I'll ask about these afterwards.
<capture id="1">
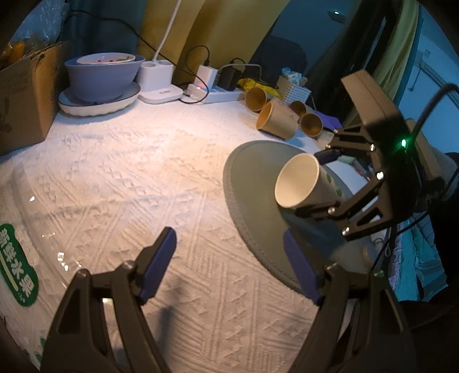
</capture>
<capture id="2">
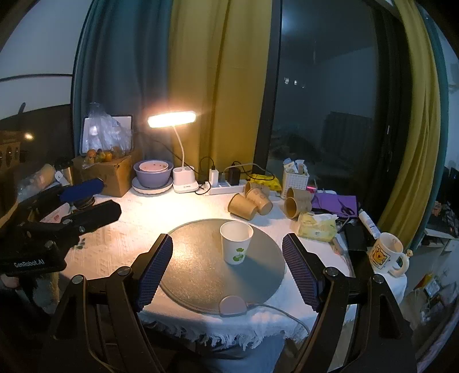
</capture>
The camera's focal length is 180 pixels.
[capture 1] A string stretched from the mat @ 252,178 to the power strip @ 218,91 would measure 0.283 m.
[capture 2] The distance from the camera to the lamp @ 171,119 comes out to 0.505 m.
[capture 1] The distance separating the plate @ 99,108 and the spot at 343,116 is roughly 1.314 m.
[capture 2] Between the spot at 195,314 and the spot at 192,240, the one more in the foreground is the spot at 195,314.
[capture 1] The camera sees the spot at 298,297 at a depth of 0.144 m.
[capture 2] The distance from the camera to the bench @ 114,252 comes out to 0.353 m.
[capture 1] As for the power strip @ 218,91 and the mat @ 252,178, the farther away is the power strip.
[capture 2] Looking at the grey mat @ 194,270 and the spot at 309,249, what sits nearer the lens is the grey mat @ 194,270.
